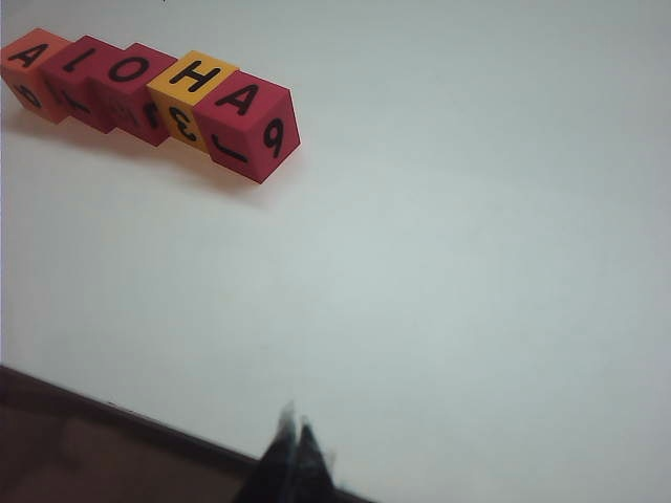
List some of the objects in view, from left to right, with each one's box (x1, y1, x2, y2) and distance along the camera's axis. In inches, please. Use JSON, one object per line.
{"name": "red letter block", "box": [1, 28, 70, 124], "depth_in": 15.2}
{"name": "red letter block", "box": [41, 36, 116, 133], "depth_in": 14.6}
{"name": "red letter block", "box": [93, 43, 177, 146], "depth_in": 14.0}
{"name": "yellow letter block", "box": [147, 51, 238, 152], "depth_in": 13.7}
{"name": "red letter block", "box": [193, 70, 300, 183], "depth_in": 12.6}

